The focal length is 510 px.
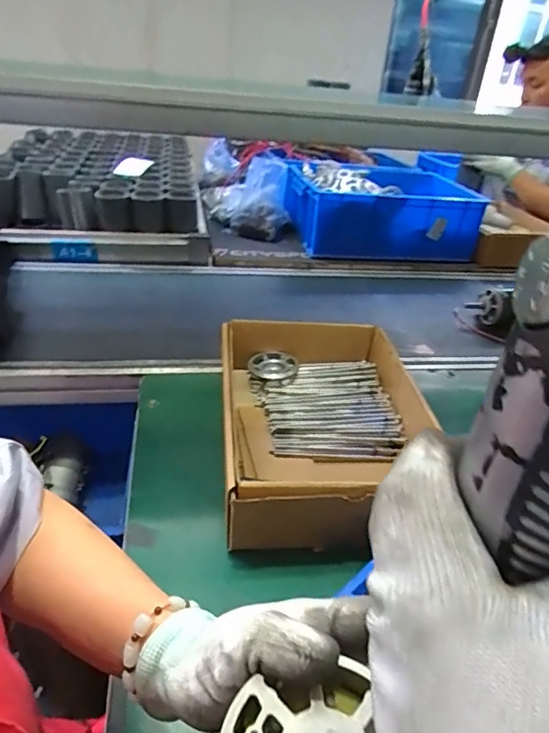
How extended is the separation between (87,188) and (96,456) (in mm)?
745

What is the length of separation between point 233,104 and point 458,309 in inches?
26.57

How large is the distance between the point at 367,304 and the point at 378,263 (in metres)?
0.19

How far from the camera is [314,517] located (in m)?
0.53

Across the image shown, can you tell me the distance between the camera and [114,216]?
1266mm

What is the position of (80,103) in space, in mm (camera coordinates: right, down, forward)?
(-246, -333, 643)

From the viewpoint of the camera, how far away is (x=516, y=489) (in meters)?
0.11

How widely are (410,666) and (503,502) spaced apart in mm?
42

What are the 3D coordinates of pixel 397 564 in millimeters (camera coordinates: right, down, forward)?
(29, 47, 121)

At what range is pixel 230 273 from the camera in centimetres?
120.6

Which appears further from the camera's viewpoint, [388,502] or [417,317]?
[417,317]

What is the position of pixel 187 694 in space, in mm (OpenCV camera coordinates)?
(-39, 149, 231)

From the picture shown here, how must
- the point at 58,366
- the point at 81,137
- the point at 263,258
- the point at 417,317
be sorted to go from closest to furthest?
the point at 58,366
the point at 417,317
the point at 263,258
the point at 81,137

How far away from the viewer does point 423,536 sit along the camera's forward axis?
0.12 metres

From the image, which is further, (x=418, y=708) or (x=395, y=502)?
(x=395, y=502)

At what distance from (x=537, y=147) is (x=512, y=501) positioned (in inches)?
33.35

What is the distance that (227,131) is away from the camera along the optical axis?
2.273 ft

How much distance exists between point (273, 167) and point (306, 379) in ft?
2.61

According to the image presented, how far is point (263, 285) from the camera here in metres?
1.17

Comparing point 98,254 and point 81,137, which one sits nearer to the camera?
point 98,254

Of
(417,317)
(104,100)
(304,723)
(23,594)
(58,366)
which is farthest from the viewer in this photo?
(417,317)

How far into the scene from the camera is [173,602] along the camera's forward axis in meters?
0.29

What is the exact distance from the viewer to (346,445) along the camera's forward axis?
2.226ft
